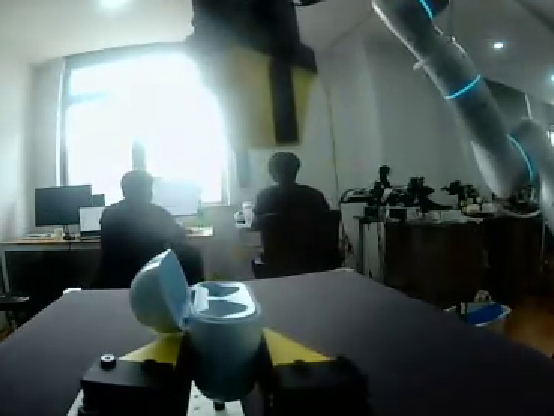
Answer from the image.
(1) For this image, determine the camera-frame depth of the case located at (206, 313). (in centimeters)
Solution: 10.1 cm
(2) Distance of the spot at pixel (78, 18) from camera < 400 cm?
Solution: yes
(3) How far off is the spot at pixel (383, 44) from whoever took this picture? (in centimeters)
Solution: 291.4 cm
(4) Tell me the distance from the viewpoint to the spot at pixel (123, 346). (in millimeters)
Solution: 359 mm
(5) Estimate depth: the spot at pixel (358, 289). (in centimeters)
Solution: 60.5 cm
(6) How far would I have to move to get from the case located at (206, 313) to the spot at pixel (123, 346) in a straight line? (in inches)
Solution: 13.7 in
